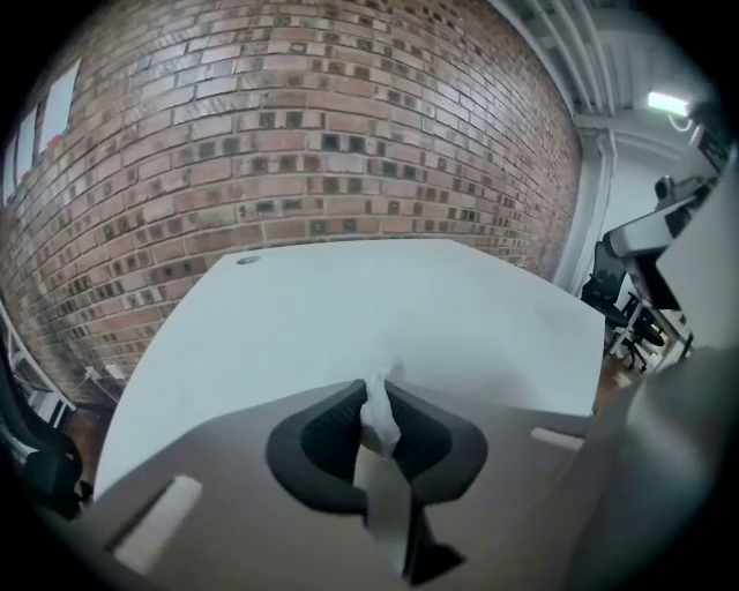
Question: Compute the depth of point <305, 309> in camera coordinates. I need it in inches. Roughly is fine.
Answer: 8 inches

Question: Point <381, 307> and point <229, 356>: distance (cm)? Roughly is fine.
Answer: 18 centimetres

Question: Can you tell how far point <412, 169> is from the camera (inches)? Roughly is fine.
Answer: 20 inches

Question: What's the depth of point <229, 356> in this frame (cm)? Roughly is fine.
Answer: 14 centimetres

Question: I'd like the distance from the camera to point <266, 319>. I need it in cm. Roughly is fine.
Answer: 19 centimetres

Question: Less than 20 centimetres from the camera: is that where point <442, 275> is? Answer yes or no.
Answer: no

